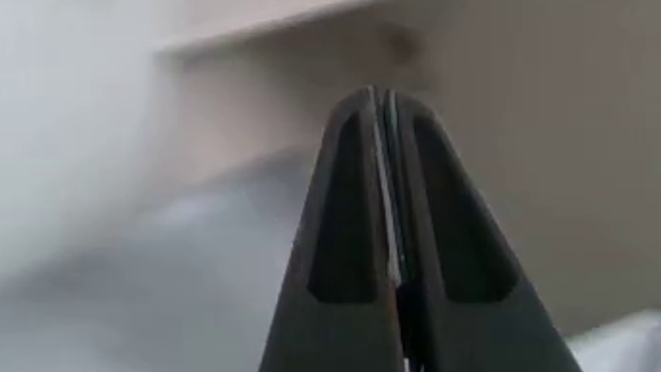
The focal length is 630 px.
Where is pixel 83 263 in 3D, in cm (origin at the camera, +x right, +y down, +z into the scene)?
(-29.4, 9.1, 76.1)

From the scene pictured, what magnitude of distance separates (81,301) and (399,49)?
1.619 feet

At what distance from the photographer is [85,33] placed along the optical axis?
0.389m

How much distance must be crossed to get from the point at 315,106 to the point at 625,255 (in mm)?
424

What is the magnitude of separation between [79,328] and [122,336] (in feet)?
0.158

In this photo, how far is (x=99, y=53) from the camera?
415 millimetres

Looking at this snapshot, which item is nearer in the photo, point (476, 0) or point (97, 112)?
point (97, 112)

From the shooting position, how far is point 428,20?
0.743 meters

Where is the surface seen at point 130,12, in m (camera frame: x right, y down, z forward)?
(-0.128, -0.111, 0.395)

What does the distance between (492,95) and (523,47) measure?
0.078 metres

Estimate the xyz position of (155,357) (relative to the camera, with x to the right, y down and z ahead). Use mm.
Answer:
(-206, 201, 757)

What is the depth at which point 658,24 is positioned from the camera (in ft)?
1.793

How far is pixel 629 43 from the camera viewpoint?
574 mm

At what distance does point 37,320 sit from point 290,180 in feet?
1.214

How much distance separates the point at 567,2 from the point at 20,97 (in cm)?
49.1

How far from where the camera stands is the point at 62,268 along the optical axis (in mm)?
748

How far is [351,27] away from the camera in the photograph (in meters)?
0.858

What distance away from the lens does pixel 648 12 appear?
0.547m

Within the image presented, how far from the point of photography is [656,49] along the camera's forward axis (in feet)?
1.833

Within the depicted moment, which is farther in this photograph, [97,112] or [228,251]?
[228,251]
